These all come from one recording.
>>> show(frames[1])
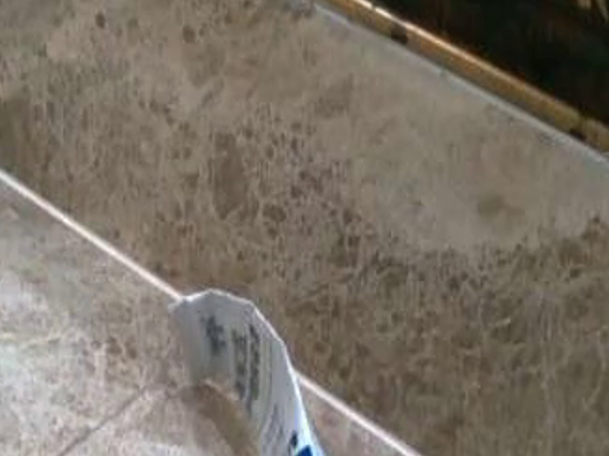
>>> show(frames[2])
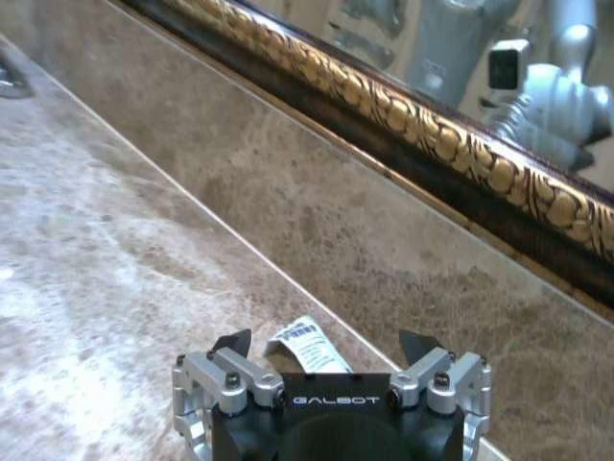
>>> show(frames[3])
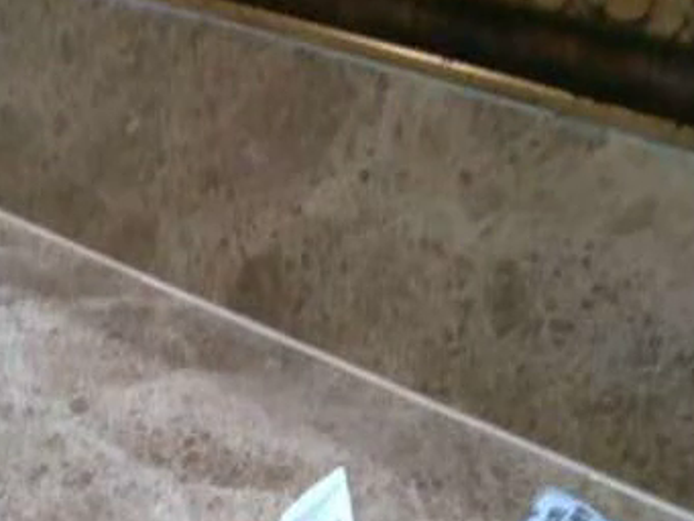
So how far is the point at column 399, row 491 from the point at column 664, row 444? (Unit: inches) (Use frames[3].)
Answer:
4.7 inches.
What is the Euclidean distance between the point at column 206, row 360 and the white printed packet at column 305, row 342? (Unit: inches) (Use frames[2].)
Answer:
4.8 inches.
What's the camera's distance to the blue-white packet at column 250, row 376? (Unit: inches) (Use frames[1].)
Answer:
9.6 inches.
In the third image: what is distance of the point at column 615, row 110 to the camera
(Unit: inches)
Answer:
11.4 inches.
